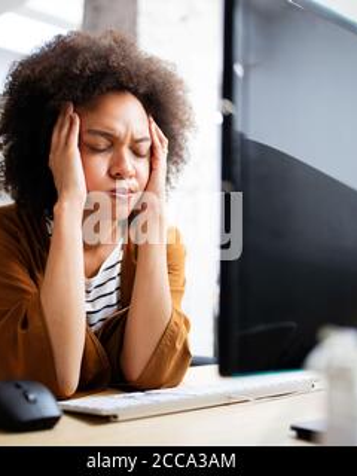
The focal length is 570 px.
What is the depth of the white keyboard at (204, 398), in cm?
75.5
